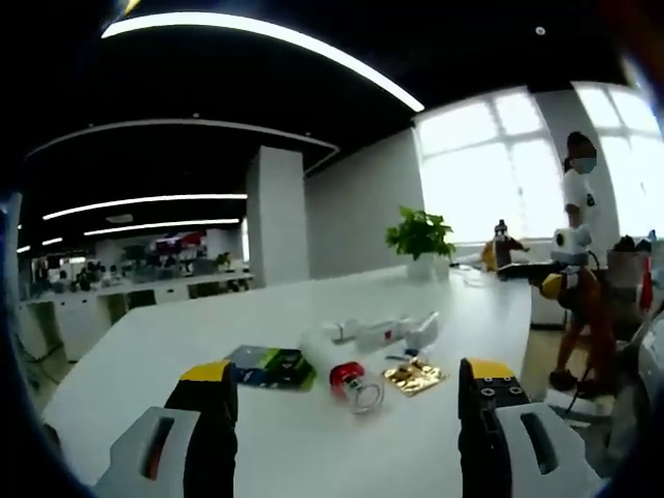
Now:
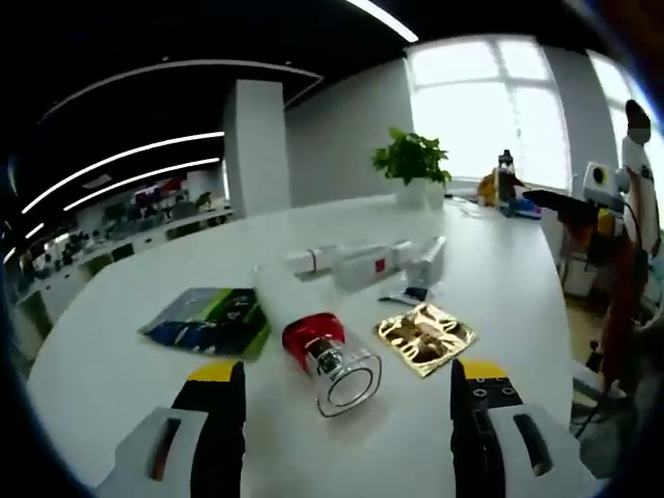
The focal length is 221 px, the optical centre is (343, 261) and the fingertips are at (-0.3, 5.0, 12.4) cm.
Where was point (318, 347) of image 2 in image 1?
[350, 378]
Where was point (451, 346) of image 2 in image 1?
[430, 381]
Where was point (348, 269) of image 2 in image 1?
[366, 336]
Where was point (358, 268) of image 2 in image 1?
[372, 337]
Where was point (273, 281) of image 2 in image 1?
[318, 343]
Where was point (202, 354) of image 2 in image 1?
[265, 388]
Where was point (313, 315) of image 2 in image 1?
[347, 361]
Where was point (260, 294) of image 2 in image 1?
[308, 351]
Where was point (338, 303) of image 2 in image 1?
[360, 358]
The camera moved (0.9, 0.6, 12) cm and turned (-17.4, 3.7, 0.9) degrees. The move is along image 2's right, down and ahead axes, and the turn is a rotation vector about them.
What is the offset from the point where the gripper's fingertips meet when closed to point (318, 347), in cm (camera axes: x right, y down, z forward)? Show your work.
In image 1: (350, 378)
Lens distortion: too large to triangulate
Depth ≈ 11.6 cm
Right of the camera ≈ -1.4 cm
Down from the camera ≈ 4.7 cm
Offset = (right, down, depth) - fingertips = (-1.4, 4.7, 11.6) - (-0.3, 5.0, 12.4) = (-1.1, -0.3, -0.8) cm
Between the fingers? yes
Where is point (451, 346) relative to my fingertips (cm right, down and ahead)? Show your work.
In image 1: (430, 381)
Lens distortion: too large to triangulate
Depth ≈ 14.1 cm
Right of the camera ≈ 8.0 cm
Down from the camera ≈ 6.2 cm
Offset = (right, down, depth) - fingertips = (8.0, 6.2, 14.1) - (-0.3, 5.0, 12.4) = (8.3, 1.2, 1.7) cm
Between the fingers? no
